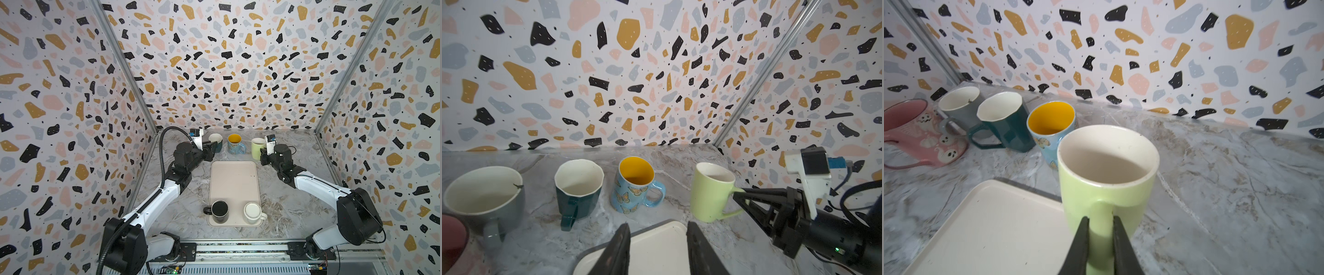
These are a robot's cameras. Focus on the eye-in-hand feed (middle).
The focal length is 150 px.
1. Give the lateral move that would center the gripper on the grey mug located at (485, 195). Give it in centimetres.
28.4 to the left
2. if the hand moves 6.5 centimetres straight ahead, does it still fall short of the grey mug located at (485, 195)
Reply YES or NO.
YES
